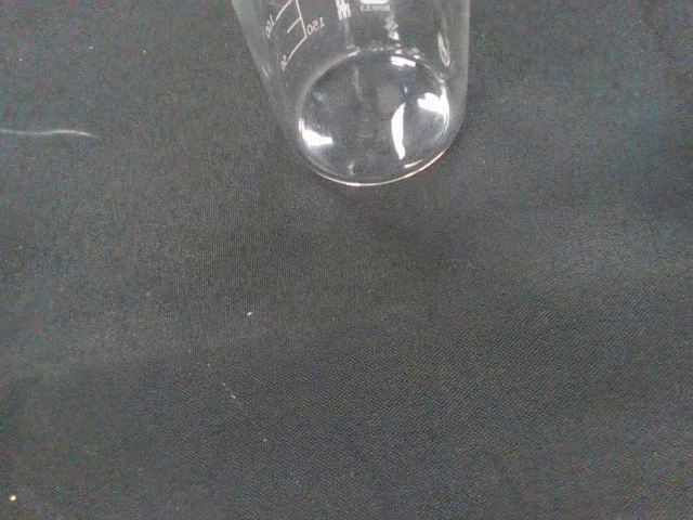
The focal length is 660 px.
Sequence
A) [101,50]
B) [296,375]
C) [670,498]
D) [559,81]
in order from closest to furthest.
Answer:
[670,498], [296,375], [559,81], [101,50]

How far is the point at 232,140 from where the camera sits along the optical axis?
0.767 feet

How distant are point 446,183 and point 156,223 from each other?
0.10 meters

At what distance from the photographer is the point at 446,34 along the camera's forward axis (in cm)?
18.2

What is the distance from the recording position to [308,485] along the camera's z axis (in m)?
0.18

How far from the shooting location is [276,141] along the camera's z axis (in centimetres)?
23.1

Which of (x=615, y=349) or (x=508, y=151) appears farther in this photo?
(x=508, y=151)

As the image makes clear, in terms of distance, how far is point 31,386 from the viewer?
0.20 metres

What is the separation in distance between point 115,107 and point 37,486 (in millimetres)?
135

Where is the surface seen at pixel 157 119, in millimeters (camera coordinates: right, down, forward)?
(-70, -52, 243)

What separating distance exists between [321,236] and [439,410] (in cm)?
6.6

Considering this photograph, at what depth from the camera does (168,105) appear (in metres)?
0.24

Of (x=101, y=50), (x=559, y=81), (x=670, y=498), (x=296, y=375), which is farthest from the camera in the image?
(x=101, y=50)

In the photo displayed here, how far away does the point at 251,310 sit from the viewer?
20.3cm

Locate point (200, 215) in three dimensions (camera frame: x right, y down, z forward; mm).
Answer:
(-50, -15, 222)

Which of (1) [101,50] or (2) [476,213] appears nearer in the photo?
(2) [476,213]

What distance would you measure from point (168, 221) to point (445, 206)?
92 millimetres

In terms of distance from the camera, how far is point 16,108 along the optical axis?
25.5 centimetres

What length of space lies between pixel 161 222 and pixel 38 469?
83 mm

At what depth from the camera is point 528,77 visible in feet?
0.75

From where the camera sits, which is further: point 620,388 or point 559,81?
point 559,81

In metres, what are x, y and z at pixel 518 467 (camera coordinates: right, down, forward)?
(0.044, 0.054, 0.173)

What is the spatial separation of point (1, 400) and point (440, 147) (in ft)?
0.52
